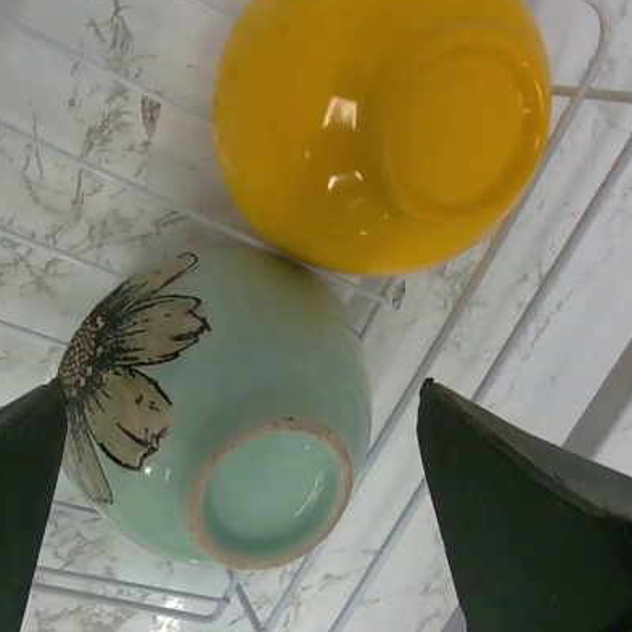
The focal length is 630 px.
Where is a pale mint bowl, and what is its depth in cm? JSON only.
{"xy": [213, 375], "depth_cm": 18.2}
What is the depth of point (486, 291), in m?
0.282
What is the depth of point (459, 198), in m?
0.177
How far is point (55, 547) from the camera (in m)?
0.271
